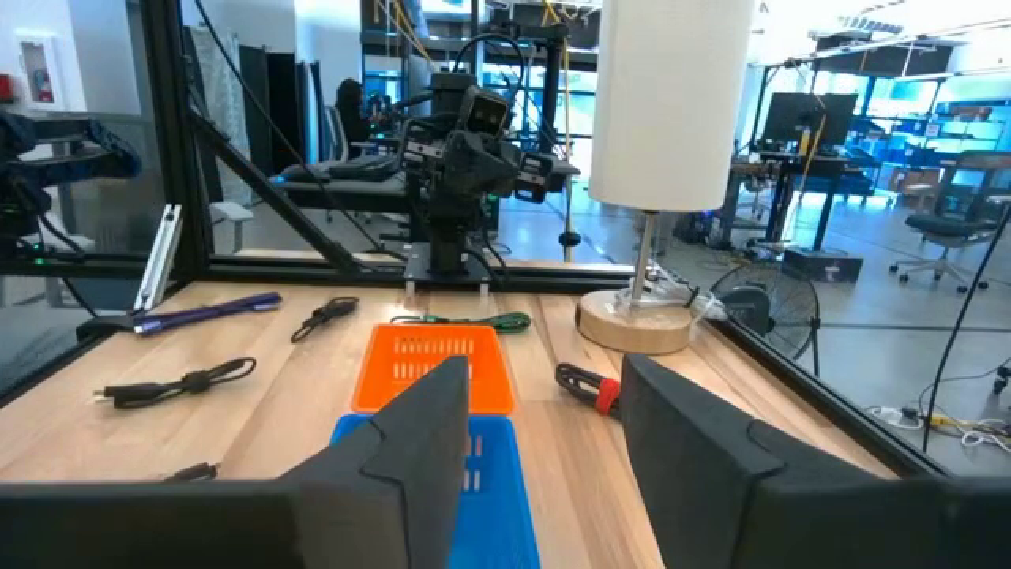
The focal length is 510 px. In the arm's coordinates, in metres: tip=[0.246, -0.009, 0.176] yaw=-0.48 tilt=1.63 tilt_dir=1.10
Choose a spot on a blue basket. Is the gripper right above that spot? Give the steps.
Blue basket: pixel (493, 535)
Where the gripper would land: below the image
Error right in the image ≈ -0.001 m
Error up in the image ≈ 0.130 m
Image right, in the arm's axes = (cos(yaw), sin(yaw)) = (cos(-0.48), sin(-0.48)) = (0.887, -0.462)
Image up, in the arm's axes = (-sin(yaw), cos(yaw)) = (0.462, 0.887)
Move = error right × image right + error up × image up = -0.001 × (0.887, -0.462) + 0.130 × (0.462, 0.887) = (0.059, 0.116) m
Target = tip + move = (0.246, -0.009) + (0.059, 0.116) = (0.305, 0.107) m
Length of the move = √(0.059² + 0.116²) = 0.130 m
Lined up (within 0.02 m)? 0.130 ≥ 0.02, so no
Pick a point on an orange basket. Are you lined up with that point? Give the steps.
Orange basket: pixel (408, 346)
Where the gripper would land: below the image
Error right in the image ≈ -0.085 m
Error up in the image ≈ 0.339 m
Image right, in the arm's axes = (cos(yaw), sin(yaw)) = (cos(-0.48), sin(-0.48)) = (0.887, -0.462)
Image up, in the arm's axes = (-sin(yaw), cos(yaw)) = (0.462, 0.887)
Move = error right × image right + error up × image up = -0.085 × (0.887, -0.462) + 0.339 × (0.462, 0.887) = (0.081, 0.340) m
Target = tip + move = (0.246, -0.009) + (0.081, 0.340) = (0.327, 0.331) m
Length of the move = √(0.081² + 0.340²) = 0.350 m
Lined up (within 0.02 m)? 0.350 ≥ 0.02, so no
